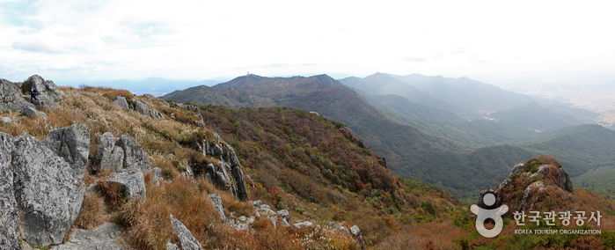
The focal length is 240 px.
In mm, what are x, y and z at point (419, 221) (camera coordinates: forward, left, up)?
(21375, -9788, -8439)

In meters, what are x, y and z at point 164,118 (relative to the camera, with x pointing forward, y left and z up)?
(21.12, 12.34, 0.57)

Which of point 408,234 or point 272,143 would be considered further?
point 272,143

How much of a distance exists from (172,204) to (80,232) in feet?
6.82

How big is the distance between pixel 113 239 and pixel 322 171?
87.3ft

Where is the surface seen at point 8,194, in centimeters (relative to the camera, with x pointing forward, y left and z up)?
(362, 444, -104)

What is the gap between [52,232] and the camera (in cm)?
406

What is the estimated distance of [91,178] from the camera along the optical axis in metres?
5.71

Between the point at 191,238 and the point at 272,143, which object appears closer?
the point at 191,238

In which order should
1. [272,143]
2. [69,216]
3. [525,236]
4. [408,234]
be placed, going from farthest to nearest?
[272,143]
[408,234]
[525,236]
[69,216]

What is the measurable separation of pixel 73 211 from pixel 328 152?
1325 inches

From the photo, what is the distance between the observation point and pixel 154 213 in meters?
5.43

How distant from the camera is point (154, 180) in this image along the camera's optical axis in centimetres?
754

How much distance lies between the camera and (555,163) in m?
17.5

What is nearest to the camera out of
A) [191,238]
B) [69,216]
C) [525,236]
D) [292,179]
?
[69,216]

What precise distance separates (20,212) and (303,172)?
2470cm

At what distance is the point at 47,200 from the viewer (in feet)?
13.7

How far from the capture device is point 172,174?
880 cm

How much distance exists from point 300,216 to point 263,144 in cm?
2183

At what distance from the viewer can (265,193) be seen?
1585 cm

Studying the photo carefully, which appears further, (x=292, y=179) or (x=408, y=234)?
(x=292, y=179)

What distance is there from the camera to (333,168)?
1245 inches

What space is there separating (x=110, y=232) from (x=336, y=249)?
5848 millimetres
